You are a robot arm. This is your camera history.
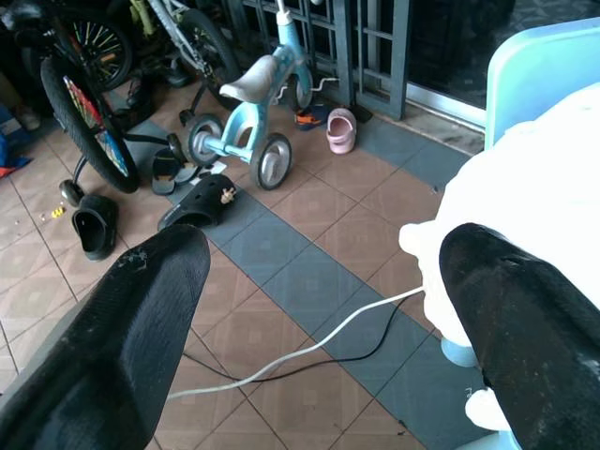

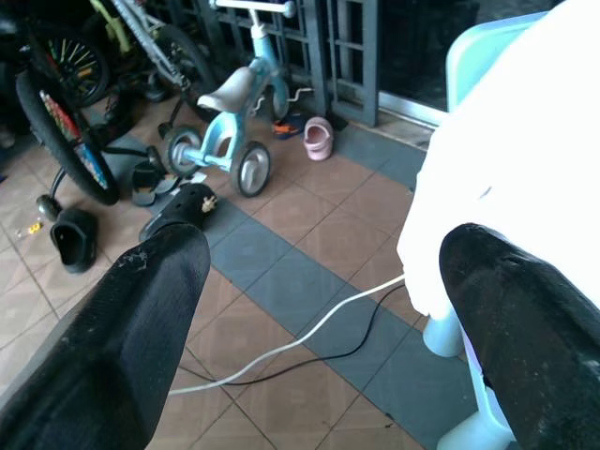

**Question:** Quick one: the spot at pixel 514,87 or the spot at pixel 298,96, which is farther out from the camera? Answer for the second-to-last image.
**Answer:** The spot at pixel 298,96, it's more distant.

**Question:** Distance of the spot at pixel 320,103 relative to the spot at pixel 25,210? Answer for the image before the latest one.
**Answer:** Roughly 1050 mm in a straight line.

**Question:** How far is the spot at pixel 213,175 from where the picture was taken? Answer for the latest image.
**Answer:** Maybe 1242 mm.

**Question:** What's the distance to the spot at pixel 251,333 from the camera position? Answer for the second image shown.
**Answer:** About 893 mm from the camera.

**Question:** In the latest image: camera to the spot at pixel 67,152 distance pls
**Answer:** Maybe 964 mm.

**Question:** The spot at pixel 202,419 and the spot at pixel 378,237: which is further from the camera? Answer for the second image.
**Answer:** That's the spot at pixel 378,237.

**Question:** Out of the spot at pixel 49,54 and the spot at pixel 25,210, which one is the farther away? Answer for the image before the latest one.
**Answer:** It's the spot at pixel 25,210.

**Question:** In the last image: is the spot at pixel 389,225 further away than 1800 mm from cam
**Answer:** No

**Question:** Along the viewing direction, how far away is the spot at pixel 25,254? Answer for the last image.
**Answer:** That's 1141 mm.

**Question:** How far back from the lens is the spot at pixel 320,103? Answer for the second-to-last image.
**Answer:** The spot at pixel 320,103 sits about 1295 mm away.

